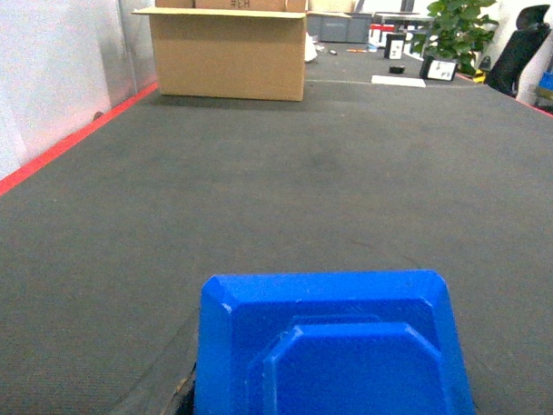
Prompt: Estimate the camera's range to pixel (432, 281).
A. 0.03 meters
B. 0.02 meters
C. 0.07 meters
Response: C.

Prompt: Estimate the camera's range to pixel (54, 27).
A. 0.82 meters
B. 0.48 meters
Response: A.

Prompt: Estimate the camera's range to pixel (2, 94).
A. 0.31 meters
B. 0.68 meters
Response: B.

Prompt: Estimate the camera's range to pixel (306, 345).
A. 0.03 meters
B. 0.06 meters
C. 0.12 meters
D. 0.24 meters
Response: B.

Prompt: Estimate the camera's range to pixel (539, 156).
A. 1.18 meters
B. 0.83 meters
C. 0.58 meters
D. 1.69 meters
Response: B.

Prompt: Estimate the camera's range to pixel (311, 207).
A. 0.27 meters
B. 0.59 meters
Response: B.

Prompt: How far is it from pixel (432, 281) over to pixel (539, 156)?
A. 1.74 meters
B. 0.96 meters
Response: B.

